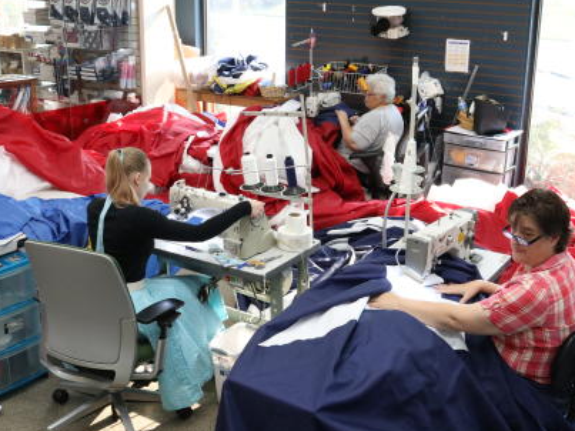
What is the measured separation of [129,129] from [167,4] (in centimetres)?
183

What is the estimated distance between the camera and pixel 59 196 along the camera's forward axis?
4.65 m

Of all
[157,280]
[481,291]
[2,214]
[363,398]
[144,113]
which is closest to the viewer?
[363,398]

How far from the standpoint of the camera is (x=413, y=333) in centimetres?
214

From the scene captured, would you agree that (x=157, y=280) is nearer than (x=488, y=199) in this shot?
Yes

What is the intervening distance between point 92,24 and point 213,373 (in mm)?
4179

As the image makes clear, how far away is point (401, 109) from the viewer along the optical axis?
567 cm

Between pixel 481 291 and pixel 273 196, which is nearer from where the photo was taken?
pixel 481 291

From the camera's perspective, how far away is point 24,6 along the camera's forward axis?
240 inches

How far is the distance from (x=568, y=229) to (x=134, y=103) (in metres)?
5.16

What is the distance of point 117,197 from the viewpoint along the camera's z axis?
291 cm

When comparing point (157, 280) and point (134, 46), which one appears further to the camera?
point (134, 46)

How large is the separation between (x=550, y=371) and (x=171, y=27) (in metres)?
5.52

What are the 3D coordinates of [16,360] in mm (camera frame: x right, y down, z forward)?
(-1164, 622, 3331)

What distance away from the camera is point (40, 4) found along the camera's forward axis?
6201mm

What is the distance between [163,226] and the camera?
2.90 meters

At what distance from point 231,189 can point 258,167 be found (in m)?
1.80

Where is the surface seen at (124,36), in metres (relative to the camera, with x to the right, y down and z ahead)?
(-1.41, -1.55, 6.69)

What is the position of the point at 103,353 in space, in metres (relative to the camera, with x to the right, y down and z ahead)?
(-0.66, 0.50, 2.78)

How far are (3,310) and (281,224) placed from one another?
4.05 feet

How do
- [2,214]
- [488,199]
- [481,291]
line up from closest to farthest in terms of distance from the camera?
1. [481,291]
2. [2,214]
3. [488,199]

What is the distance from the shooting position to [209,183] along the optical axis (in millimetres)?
5278

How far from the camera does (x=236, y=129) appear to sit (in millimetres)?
5339
